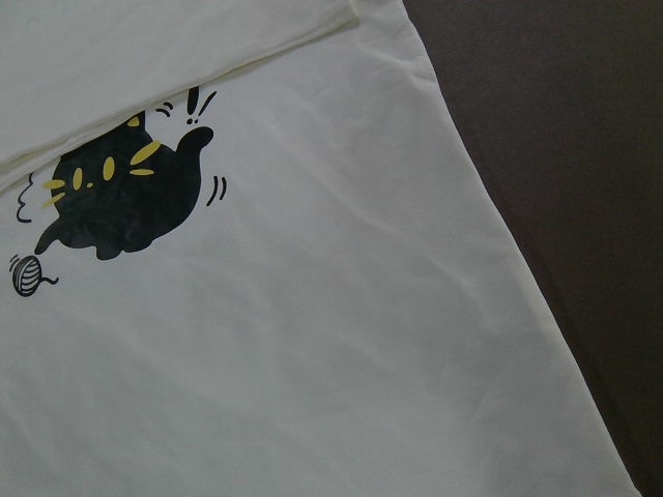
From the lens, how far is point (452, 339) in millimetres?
241

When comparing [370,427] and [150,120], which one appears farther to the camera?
[150,120]

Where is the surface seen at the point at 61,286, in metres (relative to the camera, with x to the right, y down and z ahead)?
(-0.195, 0.028, 0.344)

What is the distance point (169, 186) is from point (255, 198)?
0.234ft

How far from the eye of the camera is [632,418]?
20.7 centimetres

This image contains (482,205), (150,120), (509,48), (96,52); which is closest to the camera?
(482,205)

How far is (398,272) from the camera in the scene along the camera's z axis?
260mm

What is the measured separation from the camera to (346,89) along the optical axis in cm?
30.6

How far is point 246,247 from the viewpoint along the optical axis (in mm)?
298

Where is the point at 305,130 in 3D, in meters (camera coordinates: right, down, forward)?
(-0.018, -0.075, 0.308)

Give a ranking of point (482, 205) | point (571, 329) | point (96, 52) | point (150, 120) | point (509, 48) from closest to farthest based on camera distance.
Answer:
point (571, 329), point (482, 205), point (509, 48), point (150, 120), point (96, 52)

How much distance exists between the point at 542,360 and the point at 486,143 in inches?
4.67

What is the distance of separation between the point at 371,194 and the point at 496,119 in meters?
0.08

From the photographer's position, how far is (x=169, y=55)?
1.209ft

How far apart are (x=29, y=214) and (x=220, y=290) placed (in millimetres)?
196

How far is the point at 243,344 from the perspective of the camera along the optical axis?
0.28 meters

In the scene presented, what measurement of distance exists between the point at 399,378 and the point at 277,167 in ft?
0.49

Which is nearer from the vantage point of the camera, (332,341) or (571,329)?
(571,329)

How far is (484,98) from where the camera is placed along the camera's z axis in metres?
0.27

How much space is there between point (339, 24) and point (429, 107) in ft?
0.31

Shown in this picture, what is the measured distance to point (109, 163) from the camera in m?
0.36

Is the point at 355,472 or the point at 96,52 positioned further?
the point at 96,52

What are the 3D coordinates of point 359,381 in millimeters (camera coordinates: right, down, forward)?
(14, 71, 252)
